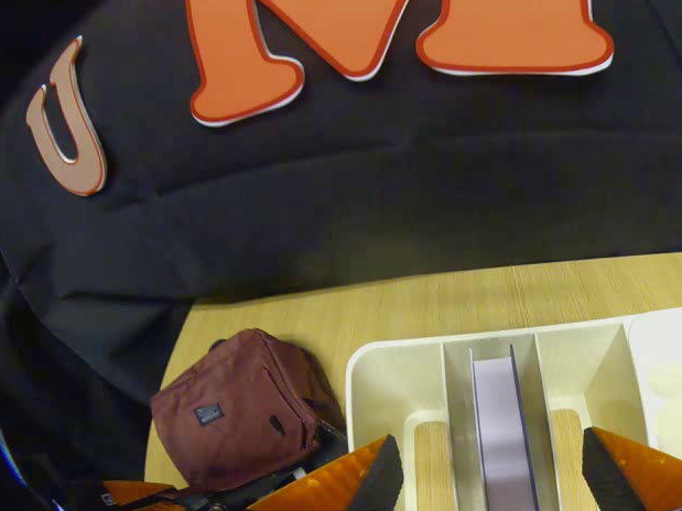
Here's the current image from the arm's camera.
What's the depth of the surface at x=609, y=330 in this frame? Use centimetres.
22.2 cm
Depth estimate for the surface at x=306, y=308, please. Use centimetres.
60.7 cm
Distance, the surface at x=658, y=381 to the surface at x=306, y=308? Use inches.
20.8 in
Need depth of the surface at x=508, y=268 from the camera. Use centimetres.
50.8 cm
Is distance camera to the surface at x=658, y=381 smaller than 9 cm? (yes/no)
no
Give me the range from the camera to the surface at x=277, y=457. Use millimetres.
341 mm
